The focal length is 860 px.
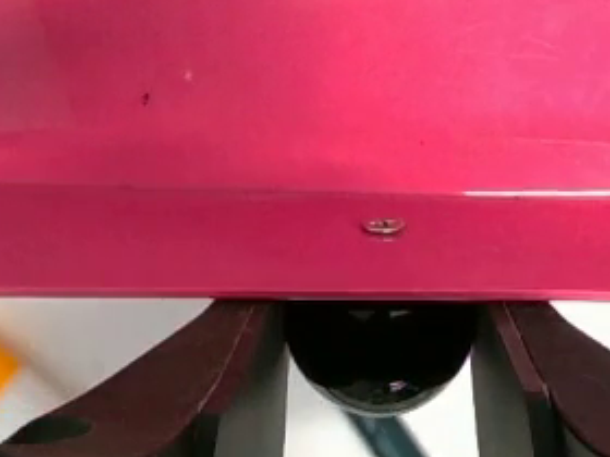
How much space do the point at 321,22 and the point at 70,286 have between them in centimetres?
6.0

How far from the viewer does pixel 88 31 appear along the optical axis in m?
0.15

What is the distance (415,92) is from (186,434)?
0.09m

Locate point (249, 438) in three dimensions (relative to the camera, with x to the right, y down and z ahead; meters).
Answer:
(-0.006, 0.022, 0.096)

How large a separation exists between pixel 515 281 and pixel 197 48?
0.227 ft

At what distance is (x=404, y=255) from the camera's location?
132 mm

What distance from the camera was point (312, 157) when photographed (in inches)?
6.08

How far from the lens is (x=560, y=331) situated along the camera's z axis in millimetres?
103

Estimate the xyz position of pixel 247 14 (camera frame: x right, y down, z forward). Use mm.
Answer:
(-10, -37, 148)

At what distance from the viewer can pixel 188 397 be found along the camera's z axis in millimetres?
88

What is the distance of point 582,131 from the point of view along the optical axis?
0.15 meters

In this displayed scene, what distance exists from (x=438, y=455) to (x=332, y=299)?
0.599 feet

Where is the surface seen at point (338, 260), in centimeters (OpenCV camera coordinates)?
(0.5, 0.5, 13.1)

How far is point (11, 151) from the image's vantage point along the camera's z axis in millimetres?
160

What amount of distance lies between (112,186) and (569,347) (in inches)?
3.62

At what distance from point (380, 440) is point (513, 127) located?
6.23 inches

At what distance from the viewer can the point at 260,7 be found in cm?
14.7

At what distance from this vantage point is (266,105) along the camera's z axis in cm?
15.3
